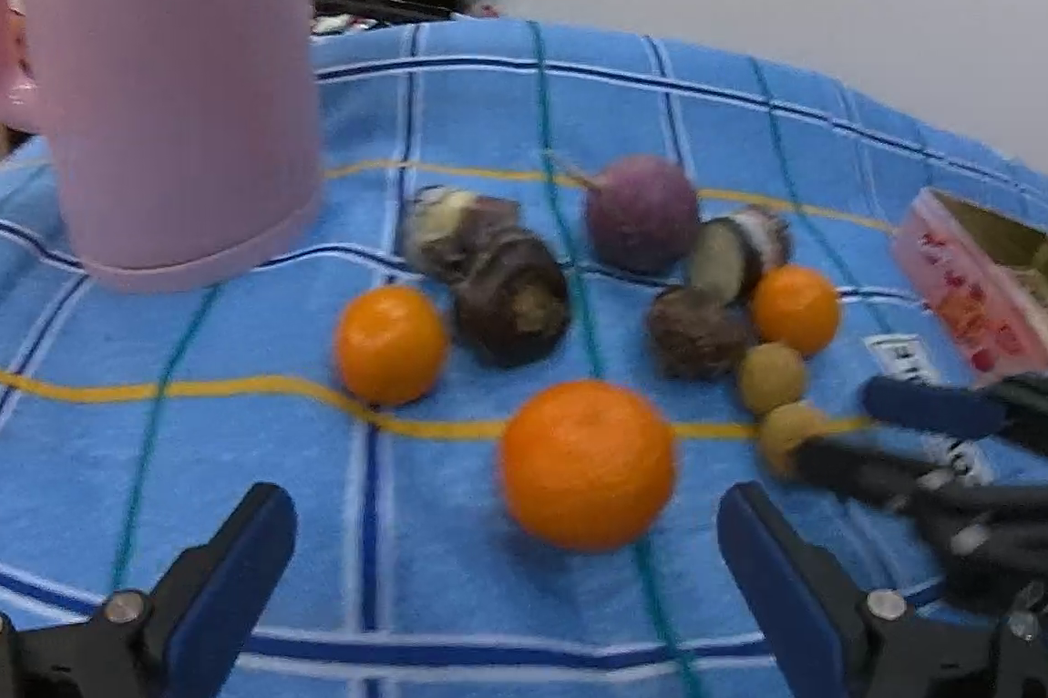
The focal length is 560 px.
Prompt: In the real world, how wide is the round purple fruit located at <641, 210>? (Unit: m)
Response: 0.048 metres

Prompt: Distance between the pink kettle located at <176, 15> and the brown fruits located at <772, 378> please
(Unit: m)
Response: 0.243 metres

